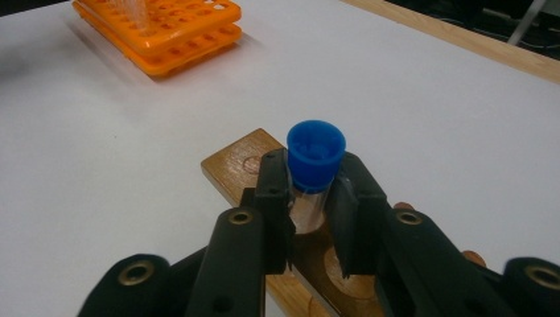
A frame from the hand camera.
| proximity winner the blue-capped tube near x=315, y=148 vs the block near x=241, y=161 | The blue-capped tube. |
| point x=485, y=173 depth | 22.9 cm. |
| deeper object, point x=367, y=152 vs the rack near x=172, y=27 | The rack near x=172, y=27. |
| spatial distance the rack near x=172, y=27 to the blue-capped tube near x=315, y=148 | 28.2 cm. |
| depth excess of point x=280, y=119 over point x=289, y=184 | 18.9 cm. |
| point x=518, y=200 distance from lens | 21.3 cm. |
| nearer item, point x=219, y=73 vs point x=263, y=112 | Point x=263, y=112. |
